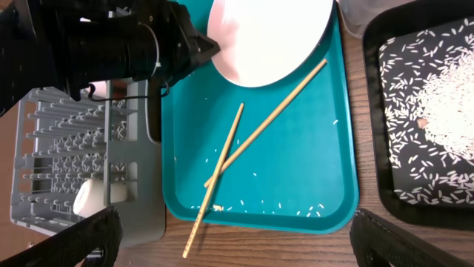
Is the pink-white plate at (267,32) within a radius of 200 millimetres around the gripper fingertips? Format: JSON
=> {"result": false}
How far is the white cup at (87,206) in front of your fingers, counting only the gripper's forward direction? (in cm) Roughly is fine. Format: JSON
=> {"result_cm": 21}
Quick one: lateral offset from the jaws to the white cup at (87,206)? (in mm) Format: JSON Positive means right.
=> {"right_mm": -225}
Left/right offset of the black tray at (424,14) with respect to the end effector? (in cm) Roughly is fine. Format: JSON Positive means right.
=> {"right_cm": 17}
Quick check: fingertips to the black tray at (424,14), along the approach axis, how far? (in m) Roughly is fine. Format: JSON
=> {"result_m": 0.17}
